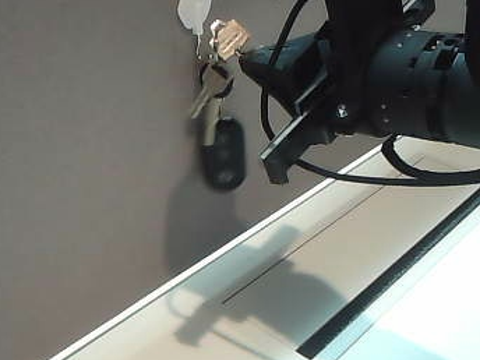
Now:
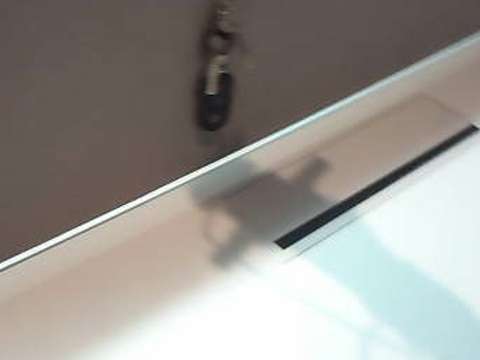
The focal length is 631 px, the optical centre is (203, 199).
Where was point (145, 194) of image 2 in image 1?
[132, 305]
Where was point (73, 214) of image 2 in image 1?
[40, 344]
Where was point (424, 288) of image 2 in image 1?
out of view
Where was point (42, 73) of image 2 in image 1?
out of view
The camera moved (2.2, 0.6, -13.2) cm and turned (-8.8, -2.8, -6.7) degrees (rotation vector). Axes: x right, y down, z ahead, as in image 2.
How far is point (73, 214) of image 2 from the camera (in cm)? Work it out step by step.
In image 1: (40, 344)
Lens distortion: small
Without the rotation = (40, 344) rotated by (8.8, 2.8, 6.7) degrees = (66, 226)
Disparity in y = 226 - 214 = 12 px
Pixels from centre = 226 - 199 = 27 px
Depth = (focal length × move down - pixels from centre × move ahead) / disparity = (631 × 0.6 - 27 × (-13.2)) / 12 = (378.6 - (-356.4)) / 12 = 735 / 12 = 61.2 cm
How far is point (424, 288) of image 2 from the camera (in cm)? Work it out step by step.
In image 1: out of view, so can't triangulate
Depth ≈ 62.5 cm
